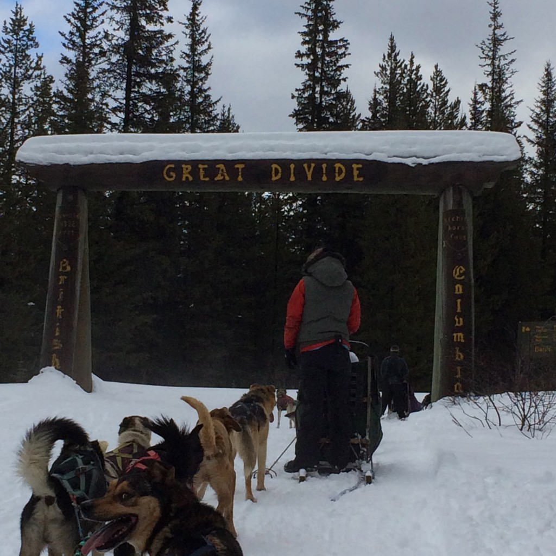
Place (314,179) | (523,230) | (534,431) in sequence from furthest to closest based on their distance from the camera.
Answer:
(523,230)
(314,179)
(534,431)

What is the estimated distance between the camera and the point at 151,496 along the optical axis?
283 cm

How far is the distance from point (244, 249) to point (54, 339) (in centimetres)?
1933

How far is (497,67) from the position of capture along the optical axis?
35.4 meters

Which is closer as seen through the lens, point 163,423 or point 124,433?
point 163,423

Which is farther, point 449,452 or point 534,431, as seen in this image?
point 534,431

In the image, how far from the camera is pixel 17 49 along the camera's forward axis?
92.7ft

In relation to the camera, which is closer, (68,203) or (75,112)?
(68,203)

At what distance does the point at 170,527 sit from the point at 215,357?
81.6 ft

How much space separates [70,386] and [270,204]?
21650 mm

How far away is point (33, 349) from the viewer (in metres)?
23.0

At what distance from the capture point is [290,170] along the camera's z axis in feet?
34.7

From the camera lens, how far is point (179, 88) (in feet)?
99.2

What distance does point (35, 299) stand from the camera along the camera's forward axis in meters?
23.6

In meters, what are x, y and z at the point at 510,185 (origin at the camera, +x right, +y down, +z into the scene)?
(10.95, -4.33, 29.91)

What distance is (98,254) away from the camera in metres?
24.7

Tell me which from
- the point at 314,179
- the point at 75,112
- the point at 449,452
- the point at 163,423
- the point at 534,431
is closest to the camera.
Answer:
the point at 163,423

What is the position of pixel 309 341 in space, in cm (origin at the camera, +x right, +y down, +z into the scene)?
(29, 60, 599)

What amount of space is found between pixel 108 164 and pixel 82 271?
6.39 ft

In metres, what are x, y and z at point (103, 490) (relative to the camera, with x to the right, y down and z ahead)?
(-0.94, 1.15, 3.44)

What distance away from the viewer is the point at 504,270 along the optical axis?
29547mm

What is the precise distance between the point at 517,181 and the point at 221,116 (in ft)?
48.7

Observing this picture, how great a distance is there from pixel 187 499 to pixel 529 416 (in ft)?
17.8
